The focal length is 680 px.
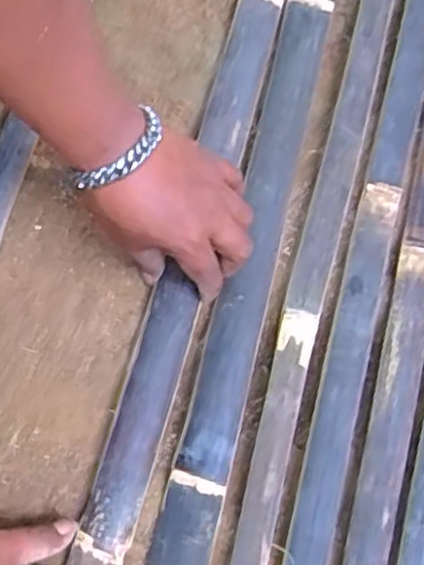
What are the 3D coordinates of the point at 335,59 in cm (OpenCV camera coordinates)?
(10.4, -19.1, 62.6)

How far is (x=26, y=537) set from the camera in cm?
43.5

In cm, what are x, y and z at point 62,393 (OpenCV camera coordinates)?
(-11.6, 8.6, 51.2)

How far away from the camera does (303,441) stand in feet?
1.744

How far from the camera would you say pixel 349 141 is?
1.904 feet

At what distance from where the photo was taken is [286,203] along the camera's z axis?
0.569m

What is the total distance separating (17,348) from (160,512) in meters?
0.167

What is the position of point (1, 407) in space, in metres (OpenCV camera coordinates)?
(-0.163, 0.097, 0.505)

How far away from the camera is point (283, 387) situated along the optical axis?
519mm

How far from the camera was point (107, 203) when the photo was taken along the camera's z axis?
1.496 ft

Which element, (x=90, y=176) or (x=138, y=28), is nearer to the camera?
(x=90, y=176)

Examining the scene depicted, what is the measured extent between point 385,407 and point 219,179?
0.690 ft

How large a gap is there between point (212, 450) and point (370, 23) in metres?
0.371

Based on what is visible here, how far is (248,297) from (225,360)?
0.053m

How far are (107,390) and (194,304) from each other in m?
0.094

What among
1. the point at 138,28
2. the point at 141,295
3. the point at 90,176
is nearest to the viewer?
the point at 90,176

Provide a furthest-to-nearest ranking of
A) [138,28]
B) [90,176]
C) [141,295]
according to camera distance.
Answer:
1. [138,28]
2. [141,295]
3. [90,176]

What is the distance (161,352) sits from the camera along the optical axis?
51.9 cm

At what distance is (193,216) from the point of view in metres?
0.463

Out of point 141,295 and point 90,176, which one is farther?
point 141,295

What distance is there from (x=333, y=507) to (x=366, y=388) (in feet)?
0.314

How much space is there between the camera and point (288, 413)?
51.4cm
